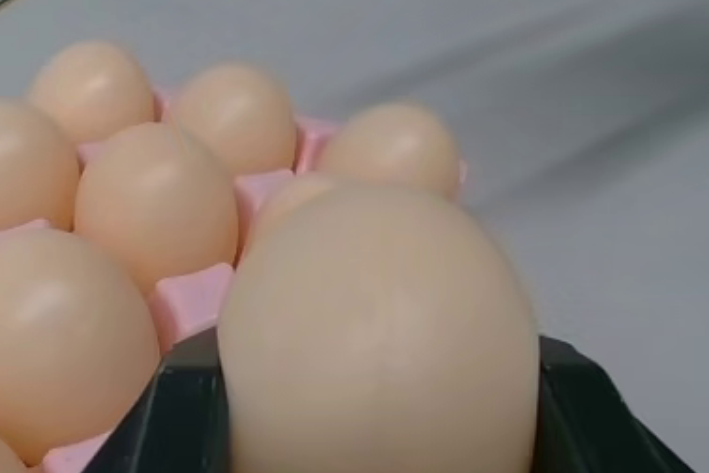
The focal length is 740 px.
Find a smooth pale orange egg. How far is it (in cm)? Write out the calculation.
Pixel: (158, 207)
Endpoints: (99, 153), (221, 261)
Size in the image = √((221 − 99)² + (261 − 153)²) = 163 px
Real size ≈ 3.7 cm
Depth = focal length × real size ÷ size in the image = 740 × 3.7 ÷ 163 = 16.8 cm
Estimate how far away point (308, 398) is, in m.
0.072
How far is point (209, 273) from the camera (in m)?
0.157
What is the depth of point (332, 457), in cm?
7.1
